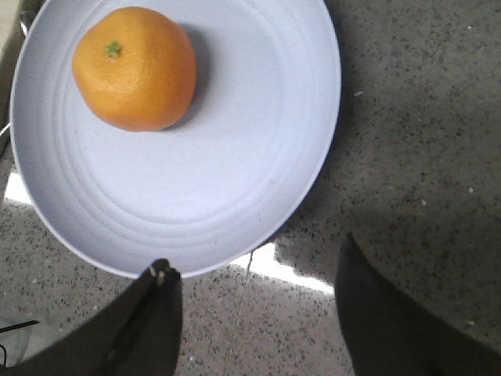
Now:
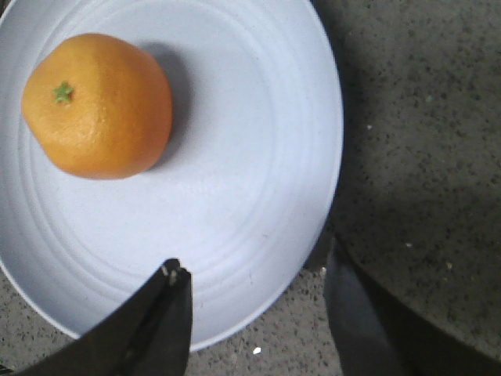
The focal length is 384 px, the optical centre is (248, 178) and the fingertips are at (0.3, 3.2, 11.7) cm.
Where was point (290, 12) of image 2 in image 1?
out of view
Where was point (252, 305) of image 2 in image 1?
[258, 235]
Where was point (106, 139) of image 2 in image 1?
[148, 88]
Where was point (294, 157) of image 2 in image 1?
[299, 116]
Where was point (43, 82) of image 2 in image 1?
[95, 41]
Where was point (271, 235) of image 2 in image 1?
[277, 180]
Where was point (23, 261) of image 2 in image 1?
[54, 207]
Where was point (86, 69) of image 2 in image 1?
[133, 30]
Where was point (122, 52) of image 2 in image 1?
[162, 20]
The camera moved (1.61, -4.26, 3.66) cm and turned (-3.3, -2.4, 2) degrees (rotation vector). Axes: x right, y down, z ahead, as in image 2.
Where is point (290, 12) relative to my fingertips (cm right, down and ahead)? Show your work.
In image 1: out of view, so can't triangulate
Depth ≈ 18.1 cm
Right of the camera = (x - centre x) * depth / focal length = (290 - 248) * 18.1 / 384 = 2.0 cm
Down from the camera = (y - centre y) * depth / focal length = (12 - 178) * 18.1 / 384 = -7.8 cm
From the fingertips = (right, down, depth) - fingertips = (2.0, -7.8, 18.1) - (0.3, 3.2, 11.7) = (1.7, -11.0, 6.4) cm
Is that point where the fingertips would close? no
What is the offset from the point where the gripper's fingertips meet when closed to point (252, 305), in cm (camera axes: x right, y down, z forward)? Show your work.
In image 1: (258, 235)
Lens distortion: small
With the camera's turn undone = (258, 235) rotated by (3.3, 2.4, -2) degrees = (276, 212)
Shift in y = 212 - 305 = -93 px
Pixels from centre = 212 - 178 = 34 px
Depth = (focal length * move down - pixels from centre * move ahead) / shift = (384 * (-4.26) - 34 * 3.66) / (-93) = (-1635.84 - 124.44) / (-93) = -1760.28 / (-93) = 18.9 cm
Right of the camera = (x - centre x) * depth / focal length = (252 - 248) * 18.9 / 384 = 0.2 cm
Down from the camera = (y - centre y) * depth / focal length = (305 - 178) * 18.9 / 384 = 6.3 cm
From the fingertips = (right, down, depth) - fingertips = (0.2, 6.3, 18.9) - (0.3, 3.2, 11.7) = (-0.1, 3.1, 7.2) cm
Is that point where the fingertips would close? no
